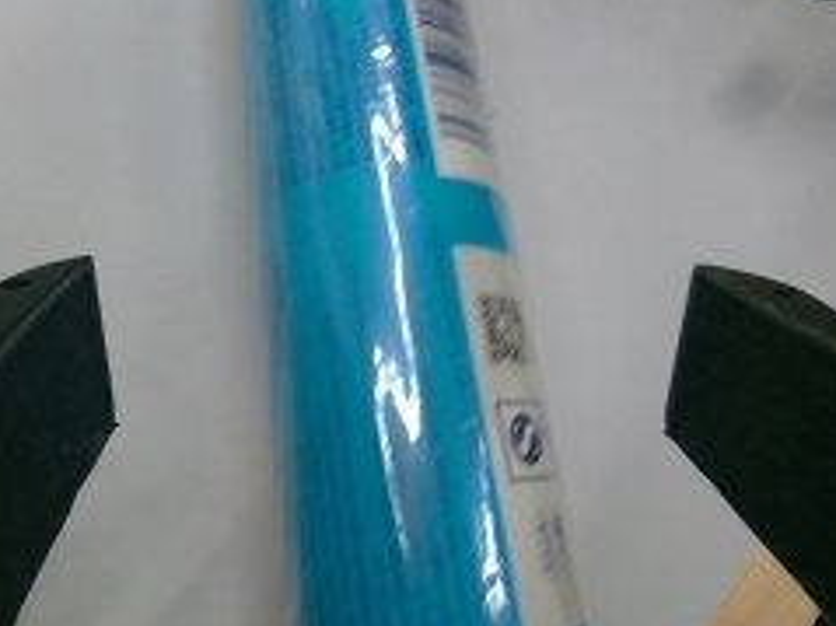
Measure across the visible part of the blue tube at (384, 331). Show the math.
Actual size ≈ 4.9 cm
Endpoints: (285, 347), (523, 310)
Size in the image = √((523 - 285)² + (347 - 310)²) = 241 px
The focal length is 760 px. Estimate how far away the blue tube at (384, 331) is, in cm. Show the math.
Depth = focal length · actual size / size in the image = 760 · 4.9 / 241 = 15.5 cm
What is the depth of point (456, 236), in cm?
15.3
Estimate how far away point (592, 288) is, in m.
0.21
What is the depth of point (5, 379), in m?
0.08
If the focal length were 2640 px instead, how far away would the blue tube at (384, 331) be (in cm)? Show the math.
Depth = focal length · actual size / size in the image = 2640 · 4.9 / 241 = 53.7 cm
